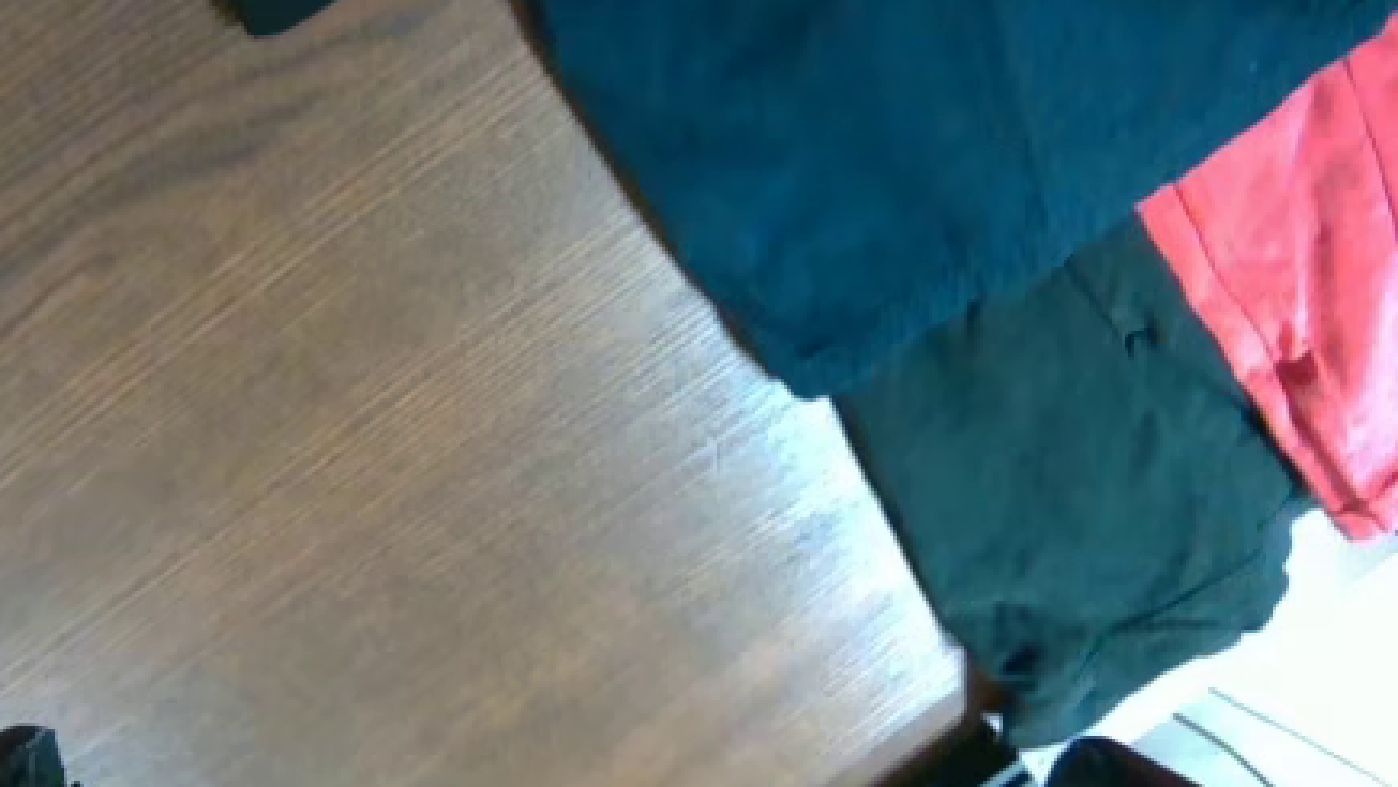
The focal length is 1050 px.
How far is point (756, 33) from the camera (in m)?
0.257
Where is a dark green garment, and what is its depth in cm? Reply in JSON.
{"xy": [1113, 502], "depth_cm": 34.2}
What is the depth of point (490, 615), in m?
0.322
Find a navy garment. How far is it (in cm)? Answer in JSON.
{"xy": [917, 53], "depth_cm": 26.1}
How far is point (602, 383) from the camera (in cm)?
30.1
